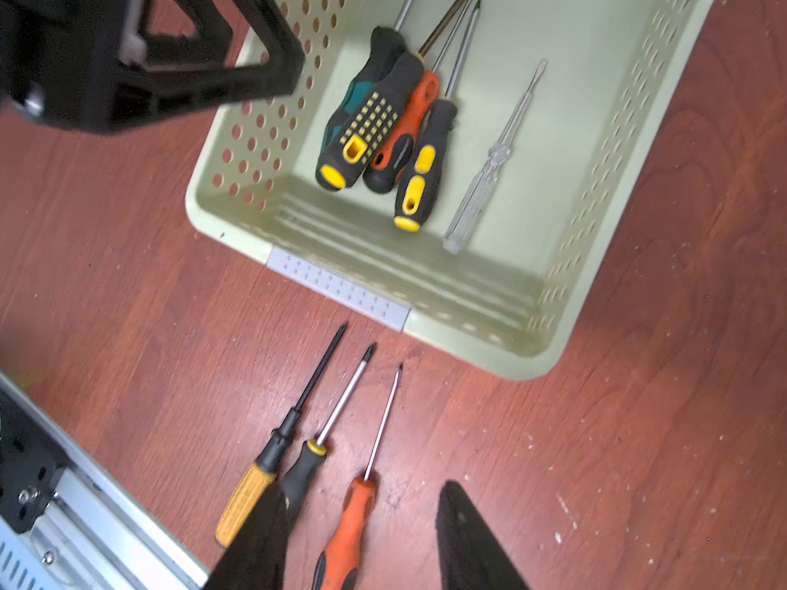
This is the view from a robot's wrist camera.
In this image, how far are the gripper's fingertips from the orange-and-black-handled screwdriver located at 393,154? Reply in plain English. Approximately 21.0 cm.
Tell me which way, left or right, the TCP should go for the pale green bin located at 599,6. Reply in plain English. Right, as far as I can tell.
Along the approach axis only, how far from the fingertips to the pale green bin? Reply in plain English. 23.9 cm forward.
